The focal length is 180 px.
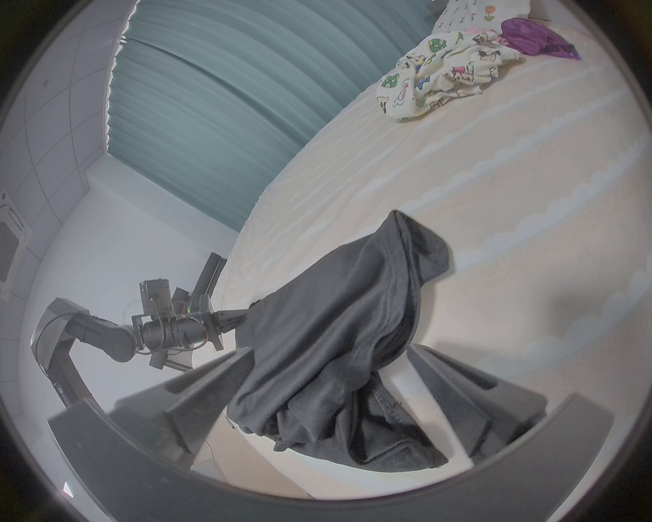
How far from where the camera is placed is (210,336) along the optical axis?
258 mm

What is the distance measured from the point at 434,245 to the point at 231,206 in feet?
8.034

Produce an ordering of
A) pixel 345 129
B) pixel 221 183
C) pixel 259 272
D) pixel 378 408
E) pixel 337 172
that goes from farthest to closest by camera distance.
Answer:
1. pixel 221 183
2. pixel 345 129
3. pixel 259 272
4. pixel 337 172
5. pixel 378 408

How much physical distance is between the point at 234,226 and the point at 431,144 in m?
2.688

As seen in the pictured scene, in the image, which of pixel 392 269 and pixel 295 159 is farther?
pixel 295 159

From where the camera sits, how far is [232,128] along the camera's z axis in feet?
4.110

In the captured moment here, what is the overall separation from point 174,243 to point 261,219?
204.7 cm

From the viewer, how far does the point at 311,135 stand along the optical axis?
52.31 inches

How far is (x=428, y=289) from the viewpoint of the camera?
0.118m

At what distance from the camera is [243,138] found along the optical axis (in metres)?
1.342

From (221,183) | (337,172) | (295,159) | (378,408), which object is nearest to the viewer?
(378,408)

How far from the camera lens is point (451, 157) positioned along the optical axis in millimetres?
148

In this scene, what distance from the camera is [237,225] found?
2.381m

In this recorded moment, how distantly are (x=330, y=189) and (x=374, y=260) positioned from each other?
24.6 centimetres

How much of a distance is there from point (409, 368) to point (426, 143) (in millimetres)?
256

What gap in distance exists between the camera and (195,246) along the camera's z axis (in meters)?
2.058

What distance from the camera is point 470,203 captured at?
0.384 ft

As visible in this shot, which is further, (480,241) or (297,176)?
(297,176)

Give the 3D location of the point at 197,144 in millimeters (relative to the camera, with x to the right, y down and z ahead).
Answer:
(-1319, -1213, 1349)

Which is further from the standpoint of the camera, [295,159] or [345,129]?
[295,159]

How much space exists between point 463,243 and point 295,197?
47.6 cm

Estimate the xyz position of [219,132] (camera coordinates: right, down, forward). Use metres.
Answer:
(-1.012, -1.228, 1.277)

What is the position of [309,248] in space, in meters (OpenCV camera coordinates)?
(-0.026, -0.022, 0.287)
